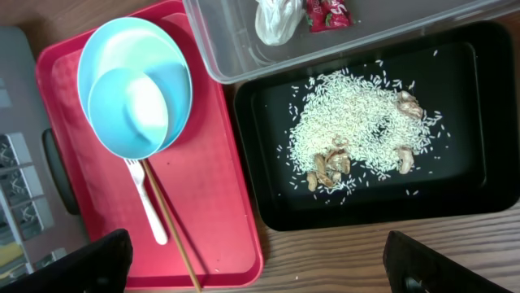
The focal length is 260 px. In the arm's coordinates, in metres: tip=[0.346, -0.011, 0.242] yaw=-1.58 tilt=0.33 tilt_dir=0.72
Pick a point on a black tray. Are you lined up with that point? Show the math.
Black tray: pixel (465, 77)
Going straight down, the gripper lands at: (301, 138)
Gap right in the picture ≈ 0.170 m
Gap up in the picture ≈ 0.074 m
Picture right, in the arm's axes = (cos(yaw), sin(yaw)) = (cos(-1.58), sin(-1.58)) = (-0.009, -1.000)
Picture up, in the arm's axes = (-sin(yaw), cos(yaw)) = (1.000, -0.009)
Move = gap right × picture right + gap up × picture up = 0.170 × (-0.009, -1.000) + 0.074 × (1.000, -0.009) = (0.072, -0.171) m
New position = tip + move = (0.346, -0.011) + (0.072, -0.171) = (0.418, -0.182) m
Length of the move = √(0.072² + (-0.171)²) = 0.186 m
Lined up (within 0.02 m)? 0.186 ≥ 0.02, so no
